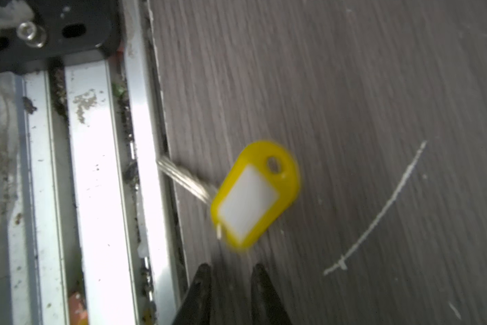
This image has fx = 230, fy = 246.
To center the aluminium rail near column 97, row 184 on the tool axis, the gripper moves 62 mm to the left and 22 mm up.
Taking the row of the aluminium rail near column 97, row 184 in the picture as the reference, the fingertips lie below it.
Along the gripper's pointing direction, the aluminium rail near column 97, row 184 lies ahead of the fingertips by 28 mm.
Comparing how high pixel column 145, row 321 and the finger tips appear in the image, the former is lower.
